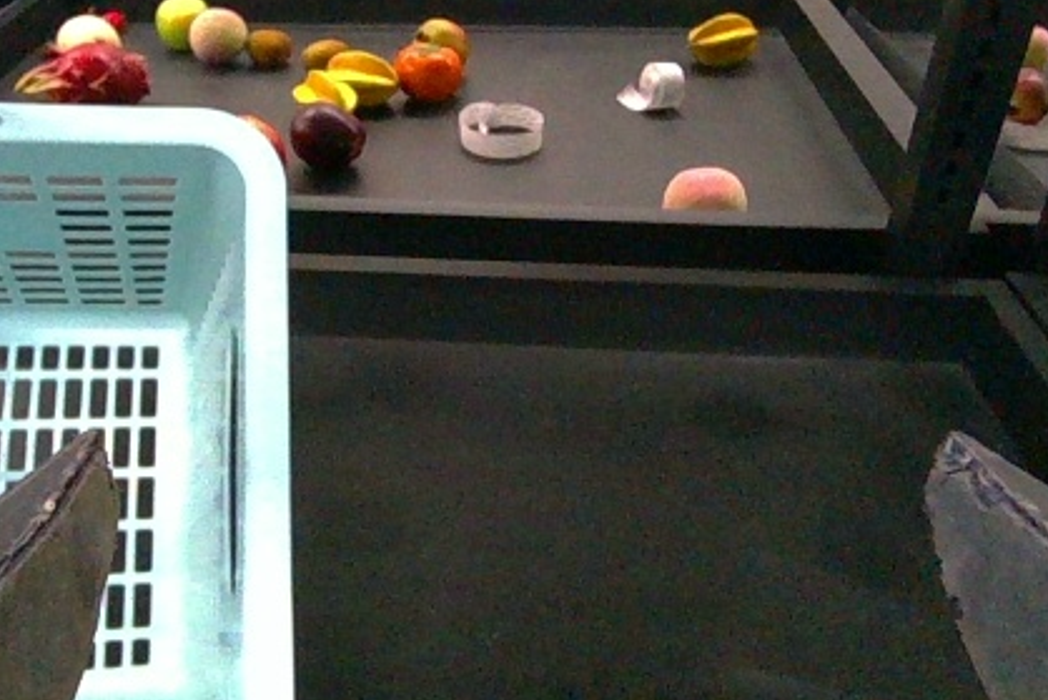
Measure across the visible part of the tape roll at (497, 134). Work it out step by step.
Real span ≈ 9.7 cm
Edges: (457, 131), (542, 131)
Span in the image = 542 - 457 = 85 px
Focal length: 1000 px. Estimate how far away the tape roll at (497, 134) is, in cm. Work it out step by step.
Depth = focal length * real span / span in the image = 1000 * 9.7 / 85 = 114.1 cm
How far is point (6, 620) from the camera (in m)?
0.077
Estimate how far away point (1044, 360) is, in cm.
70.6
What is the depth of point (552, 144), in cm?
113.9
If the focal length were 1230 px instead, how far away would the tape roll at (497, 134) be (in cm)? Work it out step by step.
Depth = focal length * real span / span in the image = 1230 * 9.7 / 85 = 140.4 cm
